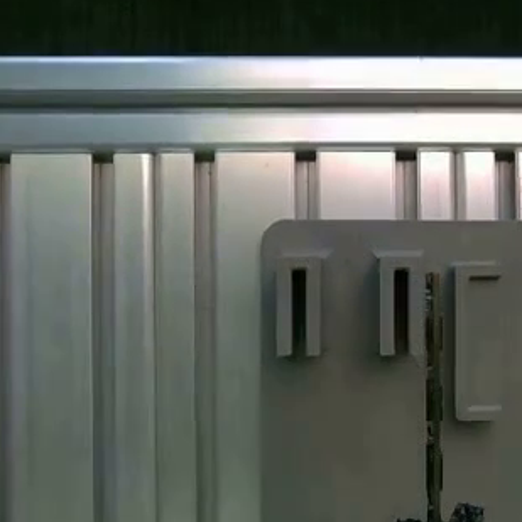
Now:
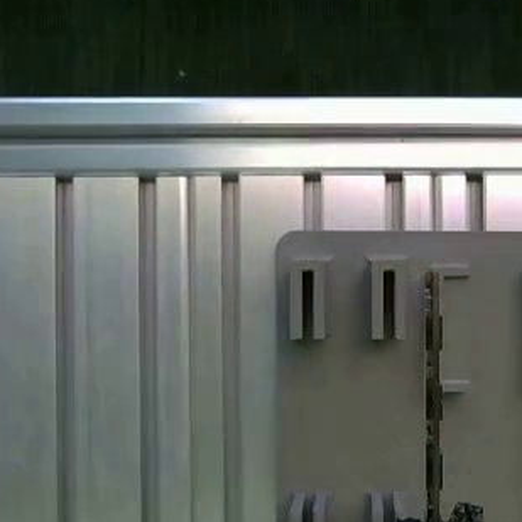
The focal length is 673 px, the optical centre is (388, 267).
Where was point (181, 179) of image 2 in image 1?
[144, 157]
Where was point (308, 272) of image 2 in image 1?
[299, 271]
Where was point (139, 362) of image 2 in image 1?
[92, 382]
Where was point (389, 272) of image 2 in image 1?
[401, 272]
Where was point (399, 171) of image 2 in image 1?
[413, 147]
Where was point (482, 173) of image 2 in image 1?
[514, 149]
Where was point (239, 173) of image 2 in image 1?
[215, 149]
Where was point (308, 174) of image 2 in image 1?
[300, 151]
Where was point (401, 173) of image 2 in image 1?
[415, 149]
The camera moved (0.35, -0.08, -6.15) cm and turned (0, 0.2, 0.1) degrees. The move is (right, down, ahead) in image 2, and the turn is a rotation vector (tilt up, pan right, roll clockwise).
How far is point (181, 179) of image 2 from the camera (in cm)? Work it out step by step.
Same point in image 1: (144, 157)
Lens distortion: small
With the camera's turn undone = (144, 157) rotated by (0, -0.2, -0.1) degrees = (141, 157)
Disparity in x = 141 - 181 = -40 px
Pixels from centre = 141 - 388 = -247 px
Depth = (focal length * move right - pixels from centre * move ahead) / disparity = (673 * 0.35 - (-247) * (-6.15)) / (-40) = (235.55 - 1519.05) / (-40) = -1283.5 / (-40) = 32.1 cm
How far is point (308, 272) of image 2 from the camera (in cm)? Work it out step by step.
Same point in image 1: (299, 271)
Lens distortion: small
With the camera's turn undone = (299, 271) rotated by (0, -0.2, -0.1) degrees = (297, 271)
Disparity in x = 297 - 308 = -11 px
Pixels from centre = 297 - 388 = -91 px
Depth = (focal length * move right - pixels from centre * move ahead) / disparity = (673 * 0.35 - (-91) * (-6.15)) / (-11) = (235.55 - 559.65) / (-11) = -324.1 / (-11) = 29.5 cm
